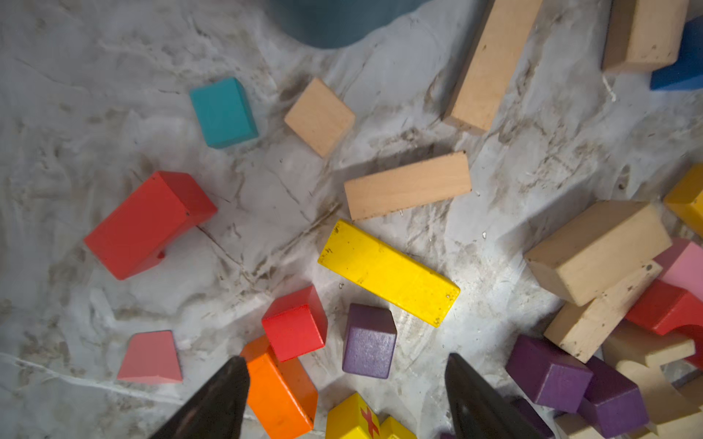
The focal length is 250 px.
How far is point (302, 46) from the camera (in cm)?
14.7
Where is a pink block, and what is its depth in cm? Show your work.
Pixel: (150, 363)
Edges: (123, 360), (176, 356)
Span in the image = √((176 − 123)² + (360 − 356)²) = 53 px
Actual span ≈ 3.7 cm
Depth = focal length × actual span ÷ span in the image = 250 × 3.7 ÷ 53 = 17.5 cm
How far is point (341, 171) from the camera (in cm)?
15.9
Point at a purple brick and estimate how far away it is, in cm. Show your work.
Pixel: (369, 345)
Edges: (345, 337), (394, 345)
Span in the image = √((394 − 345)² + (345 − 337)²) = 50 px
Actual span ≈ 3.0 cm
Depth = focal length × actual span ÷ span in the image = 250 × 3.0 ÷ 50 = 15.0 cm
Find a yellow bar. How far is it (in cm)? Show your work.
Pixel: (355, 255)
Edges: (328, 239), (449, 308)
Span in the image = √((449 − 328)² + (308 − 239)²) = 139 px
Actual span ≈ 8.8 cm
Depth = focal length × actual span ÷ span in the image = 250 × 8.8 ÷ 139 = 15.8 cm
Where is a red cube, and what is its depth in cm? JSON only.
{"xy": [294, 321], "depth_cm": 14.7}
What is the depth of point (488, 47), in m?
0.135
